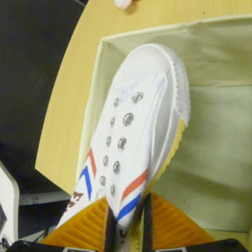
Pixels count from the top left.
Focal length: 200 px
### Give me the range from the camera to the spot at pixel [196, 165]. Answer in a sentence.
The camera's distance to the spot at pixel [196, 165] comes out to 28.1 centimeters.

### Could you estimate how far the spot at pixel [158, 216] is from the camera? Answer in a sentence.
The picture puts the spot at pixel [158, 216] at a depth of 10.2 centimeters.

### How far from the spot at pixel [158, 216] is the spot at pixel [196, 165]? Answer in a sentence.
The straight-line distance between the spot at pixel [196, 165] and the spot at pixel [158, 216] is 19.9 centimeters.

